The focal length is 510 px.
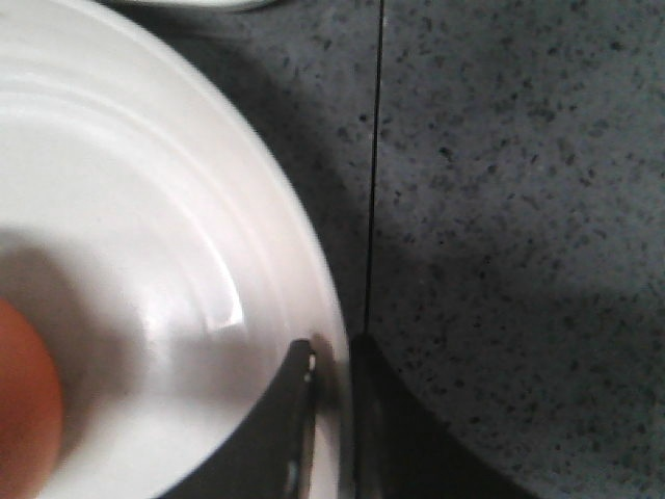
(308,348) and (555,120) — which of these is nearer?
(308,348)

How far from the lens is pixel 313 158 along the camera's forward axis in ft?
0.45

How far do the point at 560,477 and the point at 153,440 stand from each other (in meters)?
0.11

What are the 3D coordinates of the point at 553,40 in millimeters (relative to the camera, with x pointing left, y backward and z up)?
(-58, -134, 51)

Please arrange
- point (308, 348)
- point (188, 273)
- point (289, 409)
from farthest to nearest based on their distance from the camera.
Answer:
1. point (188, 273)
2. point (308, 348)
3. point (289, 409)

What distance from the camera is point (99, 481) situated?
0.446 feet

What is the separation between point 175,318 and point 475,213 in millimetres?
84

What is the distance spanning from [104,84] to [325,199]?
6.1 cm

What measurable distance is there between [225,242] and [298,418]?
0.190ft

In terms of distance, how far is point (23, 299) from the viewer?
134 mm

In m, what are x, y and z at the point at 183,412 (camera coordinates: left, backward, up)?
(0.038, -0.134, -0.045)

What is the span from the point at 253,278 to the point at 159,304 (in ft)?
0.09

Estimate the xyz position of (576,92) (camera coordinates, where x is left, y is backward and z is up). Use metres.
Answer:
(-0.064, -0.134, 0.038)

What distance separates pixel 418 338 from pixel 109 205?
0.289 ft

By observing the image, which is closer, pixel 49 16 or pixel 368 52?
pixel 49 16

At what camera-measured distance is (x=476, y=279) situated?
13.7 cm

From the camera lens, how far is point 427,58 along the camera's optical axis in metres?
0.14

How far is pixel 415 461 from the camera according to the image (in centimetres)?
6.8

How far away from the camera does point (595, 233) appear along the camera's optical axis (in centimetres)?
13.5

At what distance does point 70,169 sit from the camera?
13.1 cm

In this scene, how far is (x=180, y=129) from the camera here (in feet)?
0.40

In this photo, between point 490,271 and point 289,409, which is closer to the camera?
point 289,409

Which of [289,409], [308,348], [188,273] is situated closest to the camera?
[289,409]
